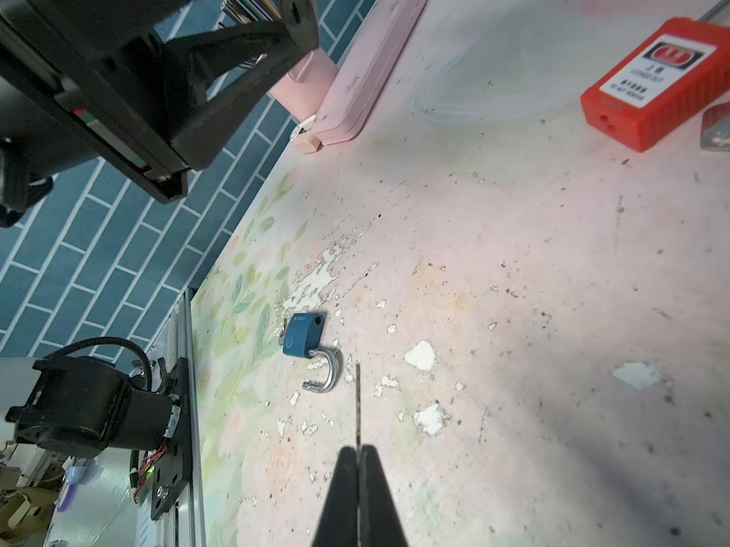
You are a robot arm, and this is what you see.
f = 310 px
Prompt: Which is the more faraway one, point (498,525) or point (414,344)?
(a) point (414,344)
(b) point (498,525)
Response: (a) point (414,344)

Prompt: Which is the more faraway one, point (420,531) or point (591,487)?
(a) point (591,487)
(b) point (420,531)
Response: (b) point (420,531)

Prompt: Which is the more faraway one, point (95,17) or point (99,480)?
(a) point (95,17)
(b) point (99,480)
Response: (b) point (99,480)

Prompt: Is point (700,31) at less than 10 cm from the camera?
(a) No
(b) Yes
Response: (a) No

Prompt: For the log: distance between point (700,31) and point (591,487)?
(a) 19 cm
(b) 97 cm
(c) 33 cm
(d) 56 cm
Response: (a) 19 cm

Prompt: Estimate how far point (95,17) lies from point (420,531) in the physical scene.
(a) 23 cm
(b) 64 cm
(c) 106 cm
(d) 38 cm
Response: (a) 23 cm

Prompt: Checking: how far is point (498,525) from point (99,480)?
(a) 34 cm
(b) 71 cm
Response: (b) 71 cm

